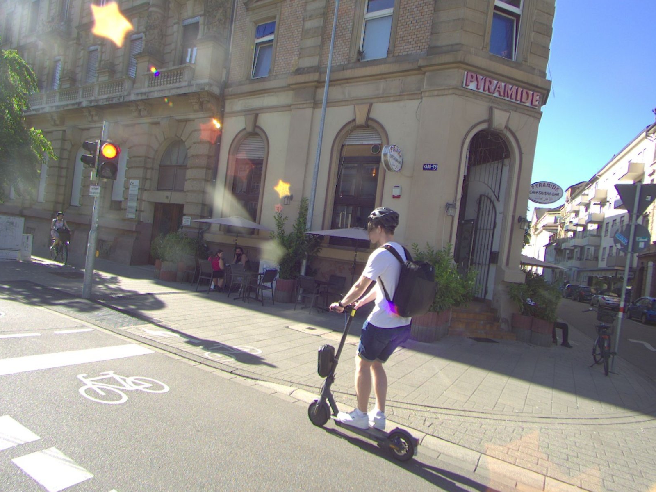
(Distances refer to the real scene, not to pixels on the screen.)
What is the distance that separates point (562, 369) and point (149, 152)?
15.2 meters

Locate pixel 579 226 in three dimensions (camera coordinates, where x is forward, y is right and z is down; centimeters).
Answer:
(5849, 3578, -271)

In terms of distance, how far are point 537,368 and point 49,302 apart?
926 centimetres

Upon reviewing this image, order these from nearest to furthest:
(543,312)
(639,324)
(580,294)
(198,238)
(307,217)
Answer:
(543,312) → (307,217) → (198,238) → (639,324) → (580,294)

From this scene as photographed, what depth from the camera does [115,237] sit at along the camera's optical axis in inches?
657

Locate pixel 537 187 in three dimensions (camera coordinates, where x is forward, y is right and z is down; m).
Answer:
(11.79, 6.00, -1.61)

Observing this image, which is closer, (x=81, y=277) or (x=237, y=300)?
(x=237, y=300)

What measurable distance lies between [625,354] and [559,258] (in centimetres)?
7280

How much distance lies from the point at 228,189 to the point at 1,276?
6604 millimetres

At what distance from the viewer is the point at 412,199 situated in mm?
10180

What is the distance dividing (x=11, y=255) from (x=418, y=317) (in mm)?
15130

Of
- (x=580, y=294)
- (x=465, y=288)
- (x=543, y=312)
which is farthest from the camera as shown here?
(x=580, y=294)

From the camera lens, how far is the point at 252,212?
15.3 meters

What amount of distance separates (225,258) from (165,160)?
545 cm

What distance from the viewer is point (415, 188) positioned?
10.2 meters

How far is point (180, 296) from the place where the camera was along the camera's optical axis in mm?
10114

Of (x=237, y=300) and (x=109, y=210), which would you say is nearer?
(x=237, y=300)

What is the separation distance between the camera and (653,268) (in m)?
32.1

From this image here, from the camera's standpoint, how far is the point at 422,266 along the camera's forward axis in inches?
122

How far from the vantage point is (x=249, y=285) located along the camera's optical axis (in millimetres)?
10314

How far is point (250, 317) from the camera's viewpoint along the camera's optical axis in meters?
8.46

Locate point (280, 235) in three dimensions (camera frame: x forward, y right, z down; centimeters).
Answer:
(1173, -140, -28)

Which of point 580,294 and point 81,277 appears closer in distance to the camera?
point 81,277
